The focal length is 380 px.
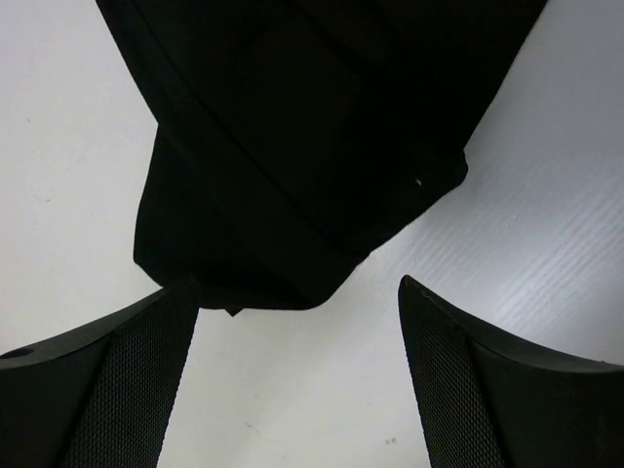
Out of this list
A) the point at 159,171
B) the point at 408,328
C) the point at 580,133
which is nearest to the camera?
the point at 408,328

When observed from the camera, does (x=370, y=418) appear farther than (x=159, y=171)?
Yes

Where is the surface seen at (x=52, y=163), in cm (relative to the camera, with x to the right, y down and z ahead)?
(-20.8, -6.0, 30.3)

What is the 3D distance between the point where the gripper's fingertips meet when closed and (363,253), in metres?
0.057

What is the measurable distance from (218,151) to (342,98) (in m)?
0.068

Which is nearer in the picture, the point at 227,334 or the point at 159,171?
the point at 159,171

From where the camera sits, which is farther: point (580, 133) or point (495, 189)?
point (495, 189)

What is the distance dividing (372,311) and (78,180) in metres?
0.246

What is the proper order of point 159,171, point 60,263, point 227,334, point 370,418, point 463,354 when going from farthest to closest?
1. point 60,263
2. point 227,334
3. point 370,418
4. point 159,171
5. point 463,354

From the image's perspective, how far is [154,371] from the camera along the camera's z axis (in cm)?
10.6

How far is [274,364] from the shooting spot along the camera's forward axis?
0.916 ft

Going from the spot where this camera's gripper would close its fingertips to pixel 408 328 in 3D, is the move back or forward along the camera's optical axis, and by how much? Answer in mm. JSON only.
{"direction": "back", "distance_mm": 20}

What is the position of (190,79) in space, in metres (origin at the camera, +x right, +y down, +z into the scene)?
(-0.061, -0.079, 0.190)

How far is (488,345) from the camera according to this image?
0.261 ft

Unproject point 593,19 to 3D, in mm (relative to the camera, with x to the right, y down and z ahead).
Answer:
(106, -82, 143)

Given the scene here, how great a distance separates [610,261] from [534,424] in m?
0.149

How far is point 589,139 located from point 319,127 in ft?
0.373

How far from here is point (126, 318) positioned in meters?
0.098

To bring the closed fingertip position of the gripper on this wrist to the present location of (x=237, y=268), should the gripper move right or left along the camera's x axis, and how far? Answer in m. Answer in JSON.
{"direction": "left", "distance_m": 0.036}

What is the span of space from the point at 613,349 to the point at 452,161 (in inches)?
4.74

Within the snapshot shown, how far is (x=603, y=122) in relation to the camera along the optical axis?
0.501 ft

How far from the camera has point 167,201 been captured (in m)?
0.215

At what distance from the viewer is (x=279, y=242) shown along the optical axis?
19.9 cm

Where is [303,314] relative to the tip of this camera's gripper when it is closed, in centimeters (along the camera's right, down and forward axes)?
(0.1, 3.4, 10.2)

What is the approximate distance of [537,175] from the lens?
0.552 feet

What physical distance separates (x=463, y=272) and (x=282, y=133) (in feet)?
0.380

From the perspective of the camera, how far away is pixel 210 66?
18.5cm
